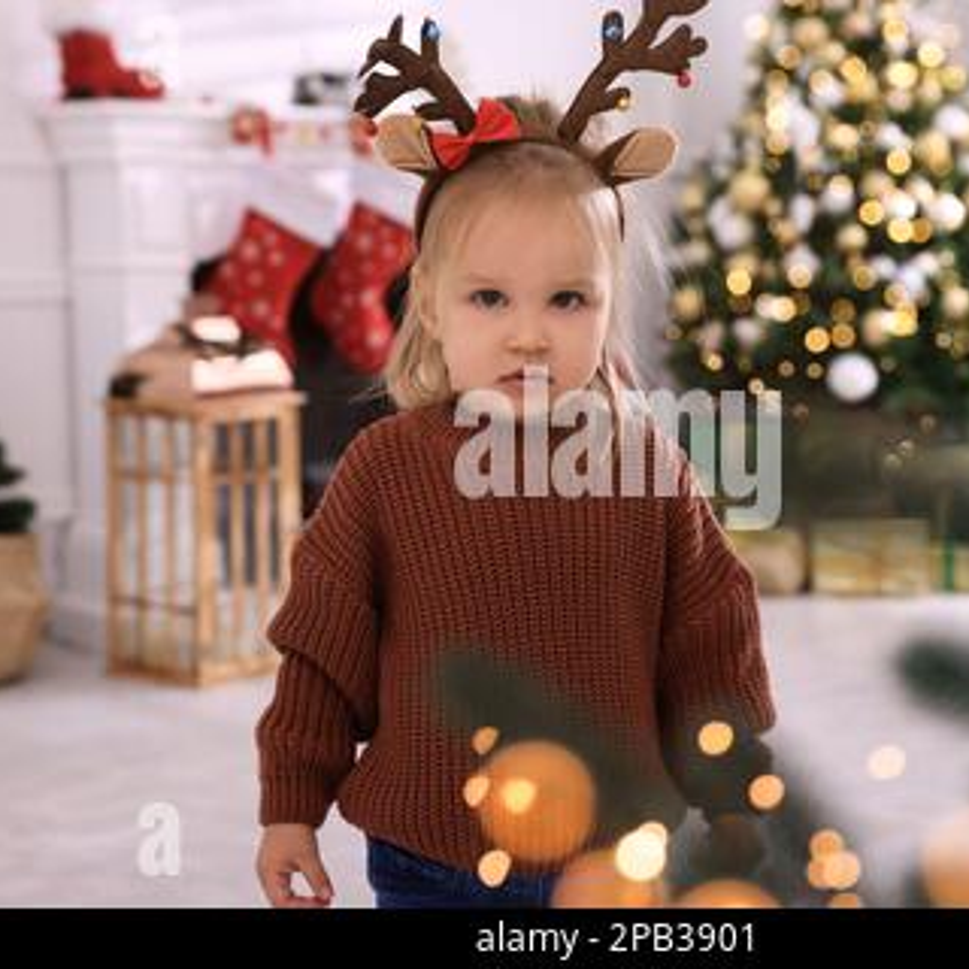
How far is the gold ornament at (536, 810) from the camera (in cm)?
51.1
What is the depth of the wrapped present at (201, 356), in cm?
325.6
